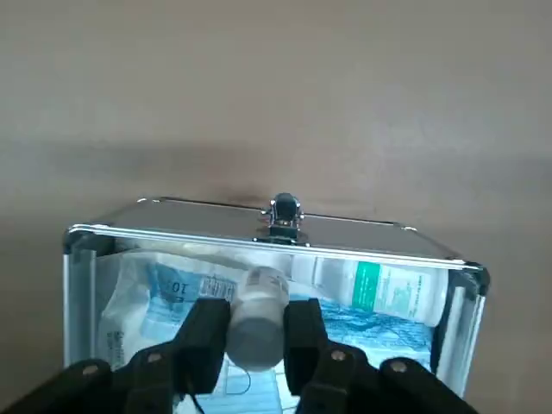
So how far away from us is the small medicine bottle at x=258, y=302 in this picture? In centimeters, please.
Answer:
Roughly 13cm.
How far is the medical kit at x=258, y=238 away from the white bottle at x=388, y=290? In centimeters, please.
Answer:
Roughly 9cm.
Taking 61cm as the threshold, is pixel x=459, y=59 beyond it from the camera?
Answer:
No.
